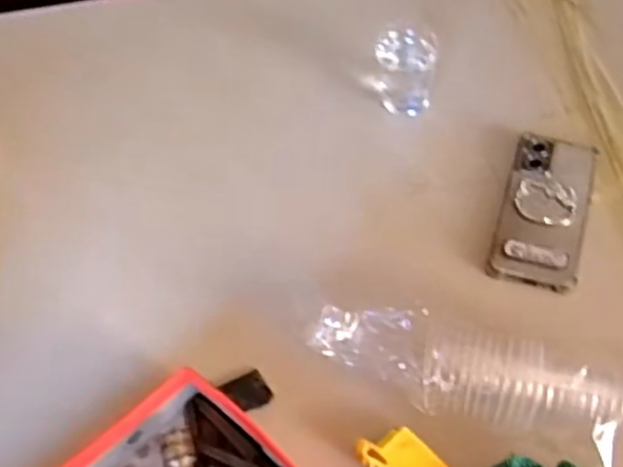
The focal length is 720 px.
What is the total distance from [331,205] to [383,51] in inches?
6.14

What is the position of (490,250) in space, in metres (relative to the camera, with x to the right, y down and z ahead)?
(0.154, 0.015, 0.592)

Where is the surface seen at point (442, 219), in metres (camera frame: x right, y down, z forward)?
(0.117, -0.012, 0.621)

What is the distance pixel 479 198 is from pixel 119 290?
1.021 feet

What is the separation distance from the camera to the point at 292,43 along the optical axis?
763 millimetres

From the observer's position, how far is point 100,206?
2.152 ft

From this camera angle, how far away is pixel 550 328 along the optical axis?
0.559m

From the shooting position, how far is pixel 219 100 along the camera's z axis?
71.8 cm

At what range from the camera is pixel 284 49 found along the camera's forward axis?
757mm

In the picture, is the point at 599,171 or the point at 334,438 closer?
the point at 334,438

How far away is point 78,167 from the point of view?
2.231ft

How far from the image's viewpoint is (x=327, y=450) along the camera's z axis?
525 millimetres

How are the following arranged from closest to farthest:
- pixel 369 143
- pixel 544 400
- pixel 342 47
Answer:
pixel 544 400
pixel 369 143
pixel 342 47

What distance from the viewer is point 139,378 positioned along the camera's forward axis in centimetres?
57.1

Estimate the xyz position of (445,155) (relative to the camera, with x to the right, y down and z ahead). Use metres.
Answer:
(0.128, -0.072, 0.664)

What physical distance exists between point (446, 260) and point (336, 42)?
0.286m

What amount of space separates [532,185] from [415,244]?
11.9cm

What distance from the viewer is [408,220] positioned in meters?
0.628

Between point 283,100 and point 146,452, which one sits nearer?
point 146,452

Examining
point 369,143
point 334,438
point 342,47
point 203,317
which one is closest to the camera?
point 334,438

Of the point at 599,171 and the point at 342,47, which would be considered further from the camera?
the point at 342,47

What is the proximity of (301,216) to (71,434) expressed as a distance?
248 millimetres

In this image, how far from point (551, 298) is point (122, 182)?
0.383 meters
